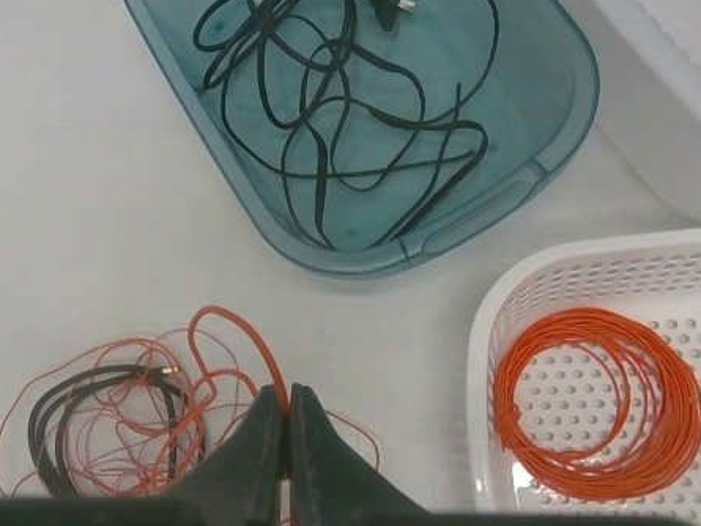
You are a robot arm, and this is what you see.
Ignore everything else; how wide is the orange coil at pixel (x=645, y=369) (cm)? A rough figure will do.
about 14 cm
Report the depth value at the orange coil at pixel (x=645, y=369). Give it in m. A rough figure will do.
about 0.42 m
